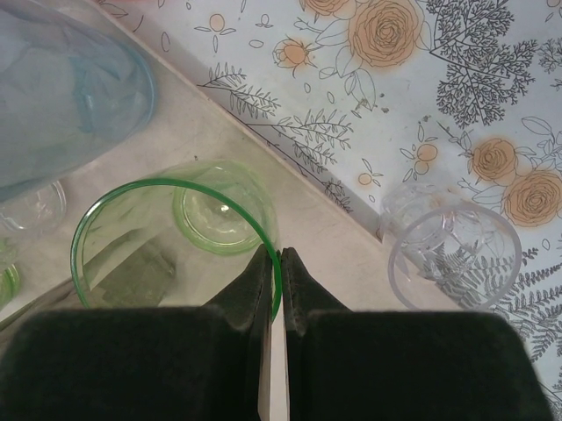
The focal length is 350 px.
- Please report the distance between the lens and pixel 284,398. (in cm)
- 7.1 cm
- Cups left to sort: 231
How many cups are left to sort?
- There are 231 cups left to sort.
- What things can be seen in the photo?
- Clear and tinted cups, a flower-patterned surface, gripper jaws
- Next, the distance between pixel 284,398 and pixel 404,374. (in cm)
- 4.8 cm
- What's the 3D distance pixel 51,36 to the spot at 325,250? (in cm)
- 19.0 cm
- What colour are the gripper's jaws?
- Black
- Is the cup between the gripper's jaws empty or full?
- Empty
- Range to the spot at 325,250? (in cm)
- 24.5 cm
